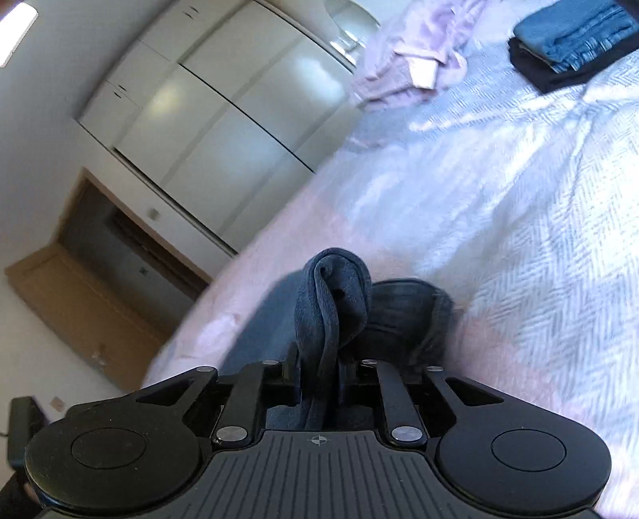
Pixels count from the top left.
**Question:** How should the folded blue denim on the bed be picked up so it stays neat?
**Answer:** Support the stack from underneath and keep it level so the folds don't come undone.

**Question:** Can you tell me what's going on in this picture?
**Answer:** A black gripper is holding a bunched-up piece of dark fabric beside a bed with a pale cover and some clothes on it, with white cabinets and a wooden door in the background.

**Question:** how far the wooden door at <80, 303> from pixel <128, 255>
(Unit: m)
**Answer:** 1.38 m

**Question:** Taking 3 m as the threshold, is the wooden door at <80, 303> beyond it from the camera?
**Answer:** nope

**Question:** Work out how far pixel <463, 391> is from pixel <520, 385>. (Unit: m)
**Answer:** 0.07 m

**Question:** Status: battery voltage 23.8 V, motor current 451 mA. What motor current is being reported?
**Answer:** The reported motor current is 451 mA.

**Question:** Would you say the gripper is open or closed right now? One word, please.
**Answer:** Closed

